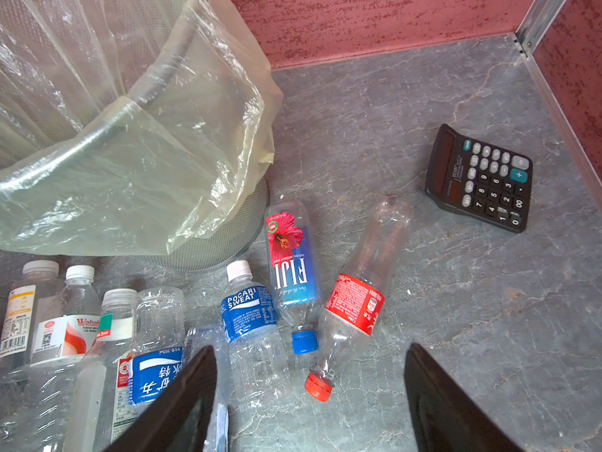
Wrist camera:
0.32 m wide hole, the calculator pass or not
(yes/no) Yes.
